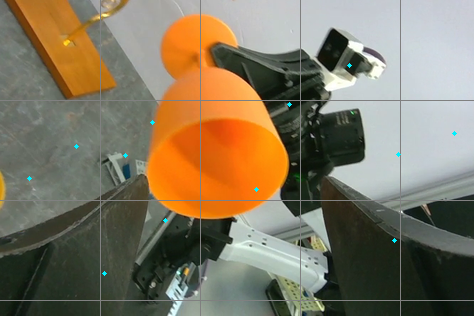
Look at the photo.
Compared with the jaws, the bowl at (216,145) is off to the left.
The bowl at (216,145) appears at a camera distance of 0.212 m.
